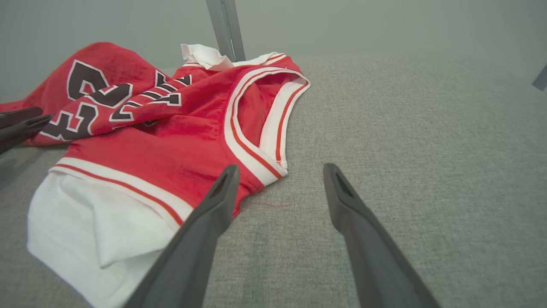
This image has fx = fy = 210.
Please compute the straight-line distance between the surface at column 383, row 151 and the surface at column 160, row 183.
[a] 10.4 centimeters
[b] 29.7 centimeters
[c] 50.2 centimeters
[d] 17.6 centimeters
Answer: d
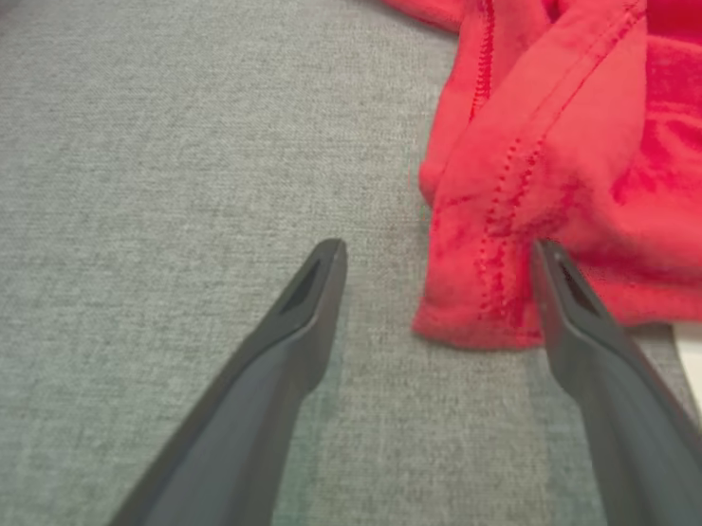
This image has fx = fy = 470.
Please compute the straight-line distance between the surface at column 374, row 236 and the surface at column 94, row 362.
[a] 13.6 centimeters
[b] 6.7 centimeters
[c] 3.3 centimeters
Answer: b
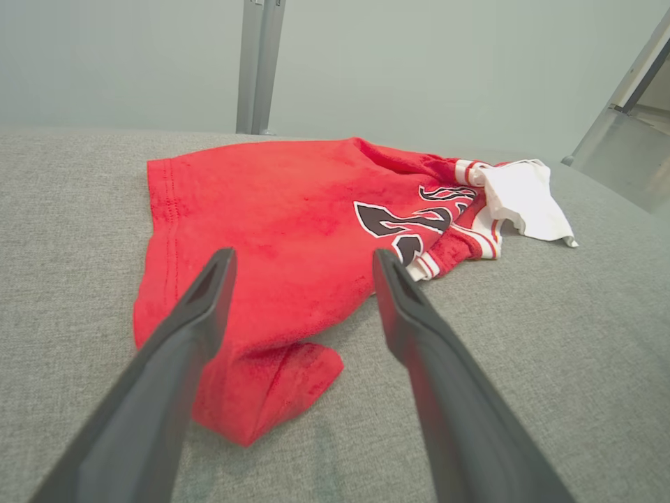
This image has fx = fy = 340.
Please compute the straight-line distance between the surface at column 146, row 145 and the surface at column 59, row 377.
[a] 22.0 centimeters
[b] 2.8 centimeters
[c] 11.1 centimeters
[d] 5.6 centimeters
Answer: a
